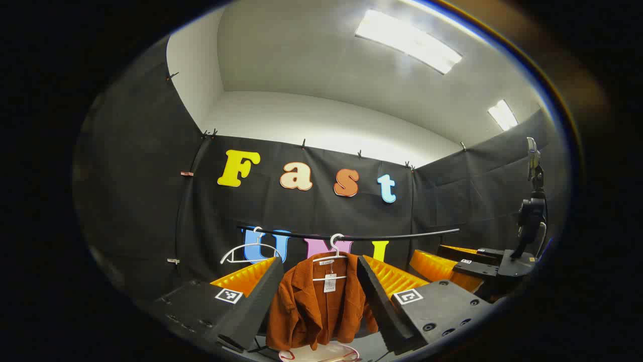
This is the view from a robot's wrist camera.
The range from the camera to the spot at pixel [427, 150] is 2174 millimetres.
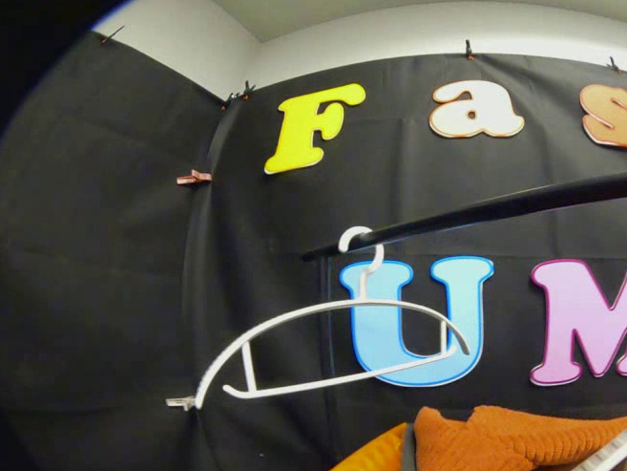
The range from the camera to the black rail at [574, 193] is 133 millimetres.
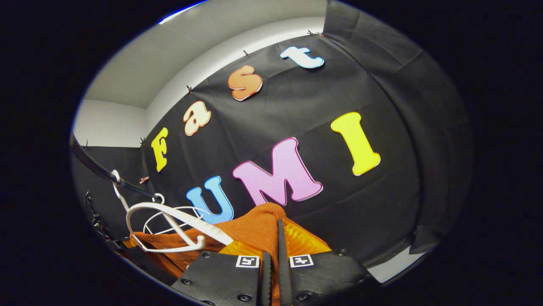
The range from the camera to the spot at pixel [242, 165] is 613 millimetres.
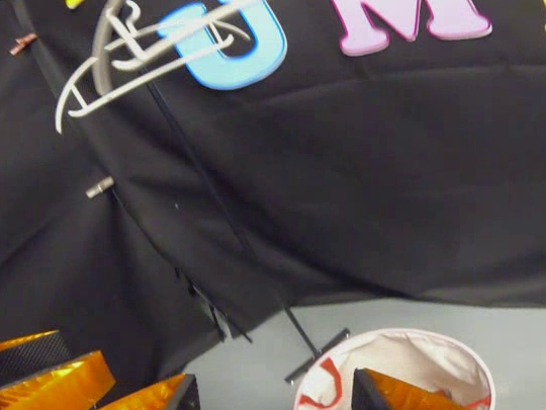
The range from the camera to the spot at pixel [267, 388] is 1159 millimetres.
